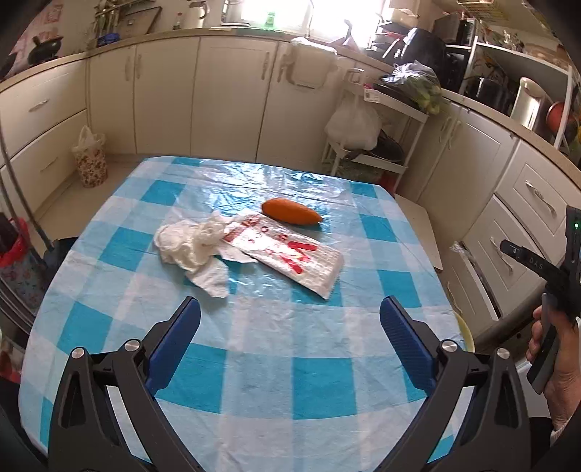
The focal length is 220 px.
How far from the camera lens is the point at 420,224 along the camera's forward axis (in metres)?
0.723

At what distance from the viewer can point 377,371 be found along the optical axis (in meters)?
0.170

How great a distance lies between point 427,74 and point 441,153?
34.4 cm

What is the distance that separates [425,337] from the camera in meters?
0.071

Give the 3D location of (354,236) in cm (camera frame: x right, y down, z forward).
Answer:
(9.2, 0.0, 30.8)

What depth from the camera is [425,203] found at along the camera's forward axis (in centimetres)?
86.1

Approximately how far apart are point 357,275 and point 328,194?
0.538 ft

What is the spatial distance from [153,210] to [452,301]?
851 mm

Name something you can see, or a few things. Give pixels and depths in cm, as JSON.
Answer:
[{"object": "crumpled white tissue", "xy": [192, 247], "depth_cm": 21.9}, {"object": "bench", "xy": [254, 381], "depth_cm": 14.9}]

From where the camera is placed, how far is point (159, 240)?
0.225m

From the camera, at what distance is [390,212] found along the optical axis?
37.4 cm

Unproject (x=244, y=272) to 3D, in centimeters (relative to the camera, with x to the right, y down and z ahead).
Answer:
(-4.6, 3.8, 22.7)

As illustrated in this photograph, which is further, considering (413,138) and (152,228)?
(413,138)

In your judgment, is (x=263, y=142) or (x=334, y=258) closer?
(x=334, y=258)

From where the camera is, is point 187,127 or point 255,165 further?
point 187,127

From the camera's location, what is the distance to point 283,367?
0.534ft

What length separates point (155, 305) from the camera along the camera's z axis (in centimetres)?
17.3

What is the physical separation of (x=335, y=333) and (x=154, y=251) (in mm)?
208
